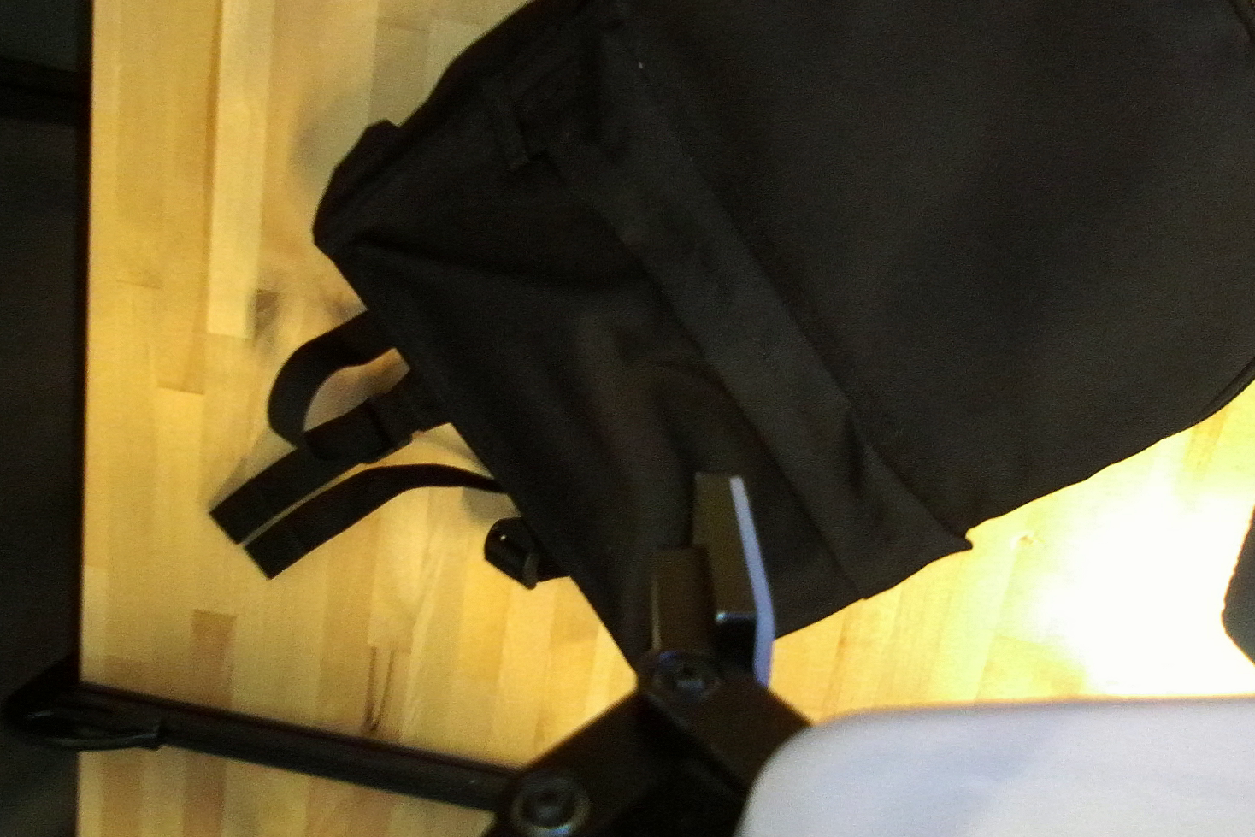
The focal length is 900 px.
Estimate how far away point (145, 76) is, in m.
0.49
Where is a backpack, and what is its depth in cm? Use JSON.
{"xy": [857, 234], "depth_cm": 37.8}
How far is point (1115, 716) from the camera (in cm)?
7.9
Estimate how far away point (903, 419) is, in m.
0.39
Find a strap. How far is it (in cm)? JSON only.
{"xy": [356, 498], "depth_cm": 51.6}
